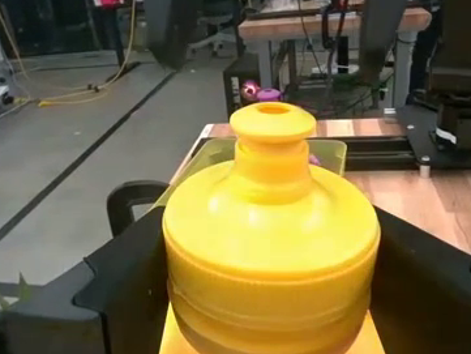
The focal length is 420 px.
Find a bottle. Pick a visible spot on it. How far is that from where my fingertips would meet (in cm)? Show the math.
Where the fingertips would meet: pixel (270, 217), depth: about 11.0 cm
Bottle: pixel (268, 233), depth: about 7.5 cm
Ahead = object depth - fingertip depth = 7.5 - 11.0 = -3.5 cm
Right of the fingertips: about -0.4 cm
Down from the fingertips: about -0.3 cm
Straight-line distance = sqrt(ahead^2 + right^2 + down^2) = sqrt((-3.5)^2 + (-0.4)^2 + (-0.3)^2) = 3.5 cm
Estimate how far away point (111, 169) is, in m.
2.655
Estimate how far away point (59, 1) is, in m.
4.956
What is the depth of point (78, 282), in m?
0.066
